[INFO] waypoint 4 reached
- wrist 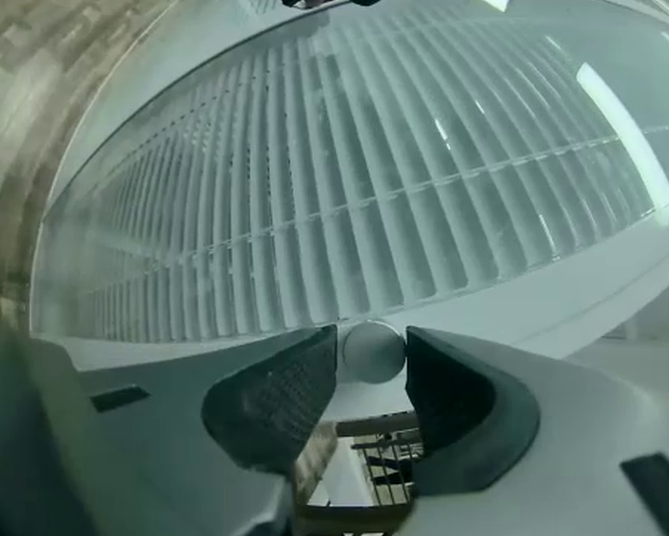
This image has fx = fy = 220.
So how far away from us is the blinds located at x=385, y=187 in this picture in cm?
15.6
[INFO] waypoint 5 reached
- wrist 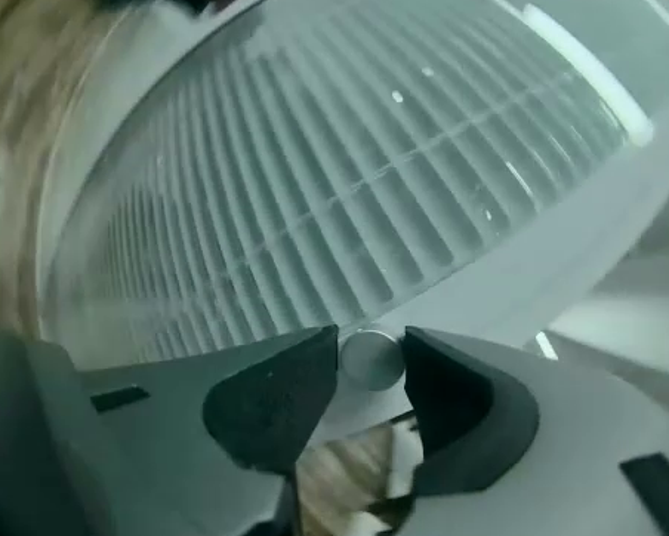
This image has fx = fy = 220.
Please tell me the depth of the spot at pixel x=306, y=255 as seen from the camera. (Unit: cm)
16.1
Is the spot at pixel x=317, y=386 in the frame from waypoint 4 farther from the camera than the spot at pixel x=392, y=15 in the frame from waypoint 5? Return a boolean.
false
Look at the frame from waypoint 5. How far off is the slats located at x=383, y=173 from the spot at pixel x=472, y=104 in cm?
8.9
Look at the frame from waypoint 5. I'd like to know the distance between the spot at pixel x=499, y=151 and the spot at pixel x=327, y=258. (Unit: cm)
14.0
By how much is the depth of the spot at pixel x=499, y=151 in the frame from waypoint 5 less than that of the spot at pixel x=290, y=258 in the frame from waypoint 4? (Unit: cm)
6.5
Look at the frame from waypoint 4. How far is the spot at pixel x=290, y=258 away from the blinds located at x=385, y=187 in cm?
9.1
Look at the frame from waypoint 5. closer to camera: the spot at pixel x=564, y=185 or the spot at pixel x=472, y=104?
spot at pixel x=564, y=185
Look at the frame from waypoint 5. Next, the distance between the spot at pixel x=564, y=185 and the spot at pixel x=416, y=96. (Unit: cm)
12.7
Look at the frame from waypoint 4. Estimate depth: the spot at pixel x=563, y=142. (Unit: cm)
10.8
